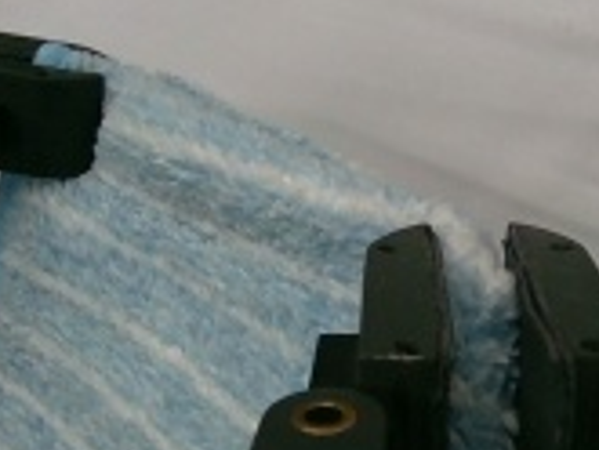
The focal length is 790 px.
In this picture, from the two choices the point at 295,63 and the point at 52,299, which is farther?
the point at 295,63

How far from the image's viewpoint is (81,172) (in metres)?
0.182

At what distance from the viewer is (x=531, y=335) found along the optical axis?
84mm

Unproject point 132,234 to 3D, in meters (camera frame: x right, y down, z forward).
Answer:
(-0.035, 0.002, 0.176)

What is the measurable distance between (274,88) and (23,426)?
163mm

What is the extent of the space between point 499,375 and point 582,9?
20.9 cm

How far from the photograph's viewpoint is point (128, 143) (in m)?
0.175

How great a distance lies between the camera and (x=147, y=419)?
16.8 cm

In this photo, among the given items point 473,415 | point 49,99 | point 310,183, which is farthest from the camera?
point 49,99

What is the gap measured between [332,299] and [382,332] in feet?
0.190

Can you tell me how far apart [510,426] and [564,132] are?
0.157 metres

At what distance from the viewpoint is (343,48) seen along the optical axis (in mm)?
307

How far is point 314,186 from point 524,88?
141 mm

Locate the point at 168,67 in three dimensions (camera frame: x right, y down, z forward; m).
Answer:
(-0.055, -0.068, 0.353)

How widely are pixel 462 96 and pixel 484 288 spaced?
0.175 metres

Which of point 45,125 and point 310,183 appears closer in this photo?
point 310,183

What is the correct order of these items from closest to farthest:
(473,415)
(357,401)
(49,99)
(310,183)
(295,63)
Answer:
(357,401)
(473,415)
(310,183)
(49,99)
(295,63)

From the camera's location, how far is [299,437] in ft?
0.212

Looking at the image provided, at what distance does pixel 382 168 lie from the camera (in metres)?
0.251

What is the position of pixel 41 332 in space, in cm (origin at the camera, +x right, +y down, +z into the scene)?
(-5.8, 2.5, 19.0)

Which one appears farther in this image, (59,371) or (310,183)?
(59,371)

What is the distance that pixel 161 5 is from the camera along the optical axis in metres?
0.396

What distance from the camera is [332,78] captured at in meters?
0.297
